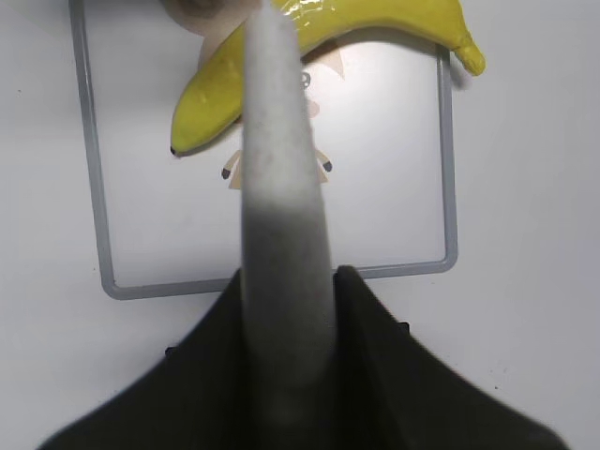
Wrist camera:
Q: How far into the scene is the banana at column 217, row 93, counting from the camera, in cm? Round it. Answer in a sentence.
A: Measured from the camera, the banana at column 217, row 93 is 25 centimeters away.
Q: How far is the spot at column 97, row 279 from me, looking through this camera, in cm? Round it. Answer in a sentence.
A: The depth of the spot at column 97, row 279 is 29 centimeters.
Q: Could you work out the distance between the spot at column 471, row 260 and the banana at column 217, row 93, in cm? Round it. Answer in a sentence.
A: distance from the spot at column 471, row 260 to the banana at column 217, row 93 is roughly 19 centimeters
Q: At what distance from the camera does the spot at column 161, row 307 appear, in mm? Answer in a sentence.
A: Along the camera's viewing axis, the spot at column 161, row 307 is 296 millimeters out.
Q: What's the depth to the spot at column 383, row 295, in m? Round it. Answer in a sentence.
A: The spot at column 383, row 295 has a depth from the camera of 0.30 meters.
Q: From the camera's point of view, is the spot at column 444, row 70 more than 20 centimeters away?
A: Yes
